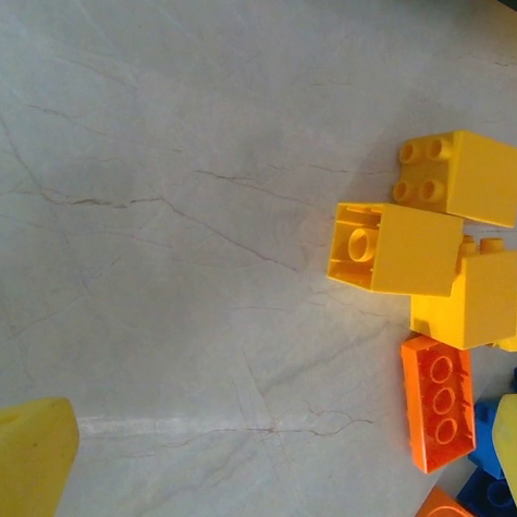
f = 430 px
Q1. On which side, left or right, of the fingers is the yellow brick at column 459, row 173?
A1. Right.

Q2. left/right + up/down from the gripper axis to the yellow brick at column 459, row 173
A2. Right: 6.6cm; up: 3.1cm.

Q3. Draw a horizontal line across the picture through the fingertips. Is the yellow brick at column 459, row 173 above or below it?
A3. Above.

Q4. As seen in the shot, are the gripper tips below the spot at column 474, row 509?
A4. No.

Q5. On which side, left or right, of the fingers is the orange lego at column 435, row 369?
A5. Right.

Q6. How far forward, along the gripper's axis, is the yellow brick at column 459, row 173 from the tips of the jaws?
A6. 8.9cm.

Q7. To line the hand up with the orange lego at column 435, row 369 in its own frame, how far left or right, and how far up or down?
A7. Right: 7.1cm; down: 6.1cm.

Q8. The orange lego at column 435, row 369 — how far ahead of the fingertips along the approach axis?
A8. 8.7cm.

